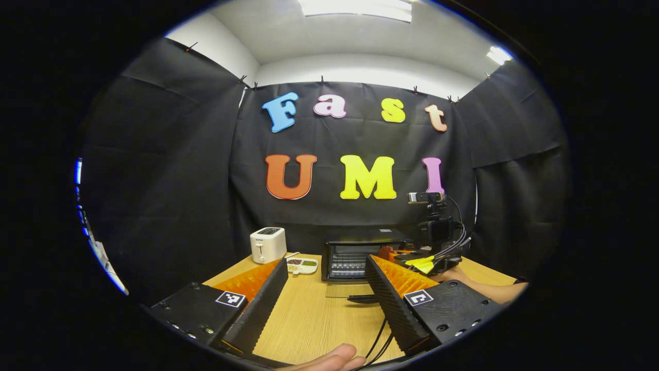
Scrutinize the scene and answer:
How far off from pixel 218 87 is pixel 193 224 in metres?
0.898

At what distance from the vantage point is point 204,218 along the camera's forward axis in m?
0.658

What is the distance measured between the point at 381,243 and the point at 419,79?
5.721 feet

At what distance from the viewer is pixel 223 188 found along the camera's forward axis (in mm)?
797

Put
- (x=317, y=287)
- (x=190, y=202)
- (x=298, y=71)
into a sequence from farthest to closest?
(x=298, y=71) > (x=190, y=202) > (x=317, y=287)

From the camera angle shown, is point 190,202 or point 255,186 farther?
point 255,186

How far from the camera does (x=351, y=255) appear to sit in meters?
0.673

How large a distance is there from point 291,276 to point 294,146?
0.793m

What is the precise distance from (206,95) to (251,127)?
0.406 m

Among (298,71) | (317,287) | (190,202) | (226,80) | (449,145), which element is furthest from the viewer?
(298,71)

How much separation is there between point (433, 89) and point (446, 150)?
2.841ft

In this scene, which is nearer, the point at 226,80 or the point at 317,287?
the point at 317,287

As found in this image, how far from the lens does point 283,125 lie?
95.4 centimetres

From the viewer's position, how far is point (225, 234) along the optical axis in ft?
2.559

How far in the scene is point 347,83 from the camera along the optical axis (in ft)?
3.259

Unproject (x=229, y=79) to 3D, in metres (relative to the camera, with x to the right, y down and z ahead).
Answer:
(-0.657, -0.832, 0.711)

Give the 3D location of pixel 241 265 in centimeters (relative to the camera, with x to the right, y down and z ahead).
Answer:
(-37.4, 37.6, 56.8)

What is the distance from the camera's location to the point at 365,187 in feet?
2.999

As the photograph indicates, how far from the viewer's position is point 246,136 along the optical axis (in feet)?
2.905

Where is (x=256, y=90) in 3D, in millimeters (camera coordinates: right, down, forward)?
(-546, -858, 962)

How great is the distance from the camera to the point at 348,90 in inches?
38.81

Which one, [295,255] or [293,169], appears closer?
[295,255]

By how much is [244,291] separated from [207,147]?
2.926 feet
